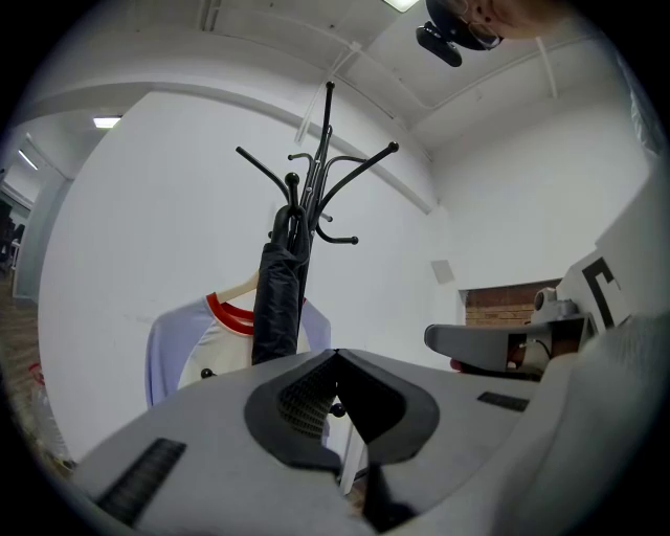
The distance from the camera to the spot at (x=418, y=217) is 1290 millimeters.
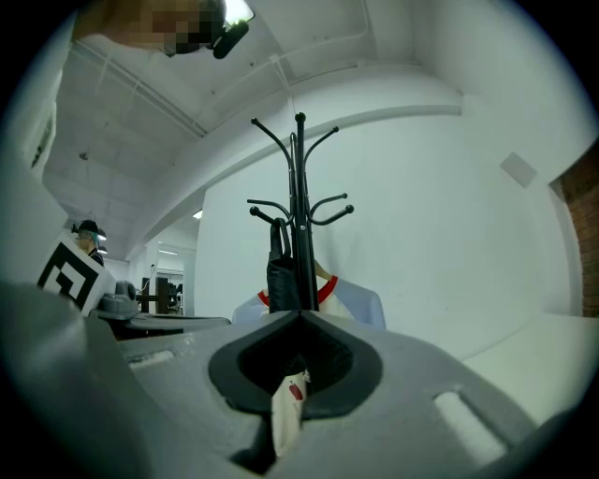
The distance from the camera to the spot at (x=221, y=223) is 1027 millimeters.
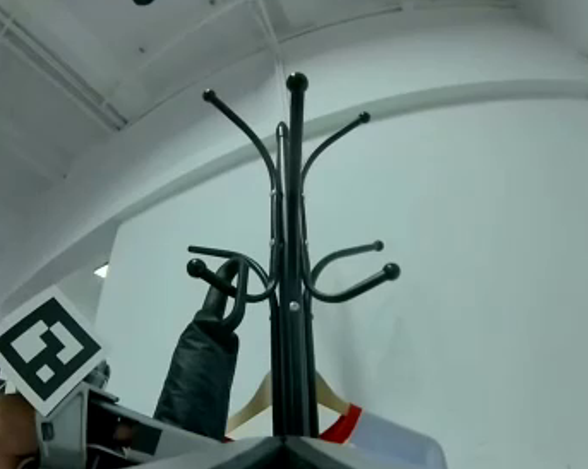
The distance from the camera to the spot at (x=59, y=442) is 88 millimeters.
